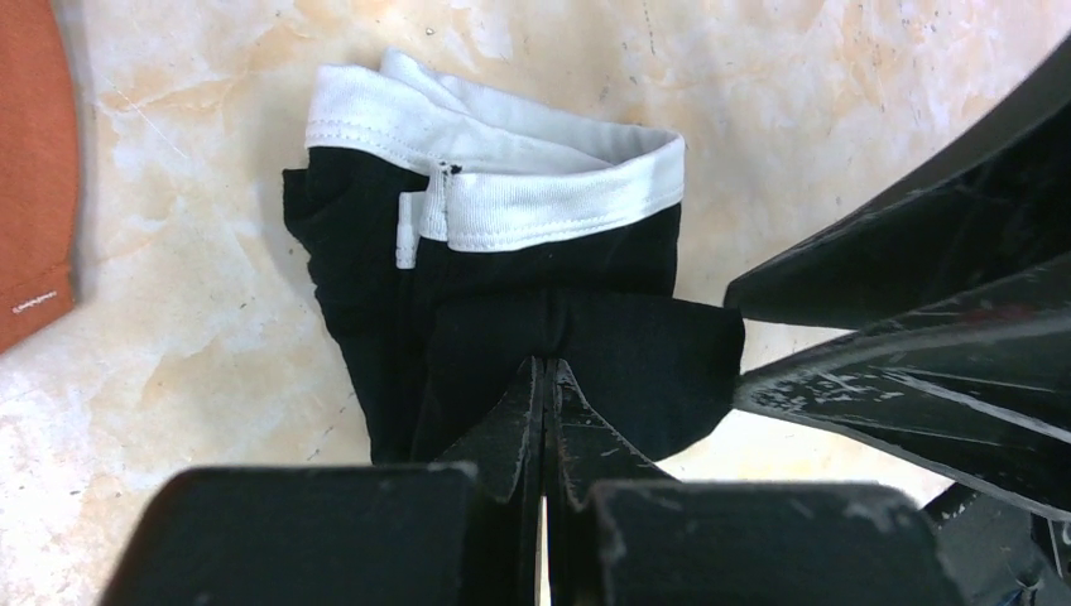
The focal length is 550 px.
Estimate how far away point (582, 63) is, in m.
0.18
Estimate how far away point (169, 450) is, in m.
0.14
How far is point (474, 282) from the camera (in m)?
0.14
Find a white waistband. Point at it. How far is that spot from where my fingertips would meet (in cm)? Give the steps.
Where the fingertips would meet: pixel (544, 374), depth ≈ 14.9 cm
White waistband: pixel (392, 110), depth ≈ 12.5 cm
Ahead = object depth - fingertip depth = 12.5 - 14.9 = -2.4 cm
Right of the fingertips ≈ -3.5 cm
Down from the fingertips ≈ -6.4 cm
Total distance = sqrt(ahead^2 + right^2 + down^2) = sqrt((-2.4)^2 + (-3.5)^2 + (-6.4)^2) = 7.7 cm
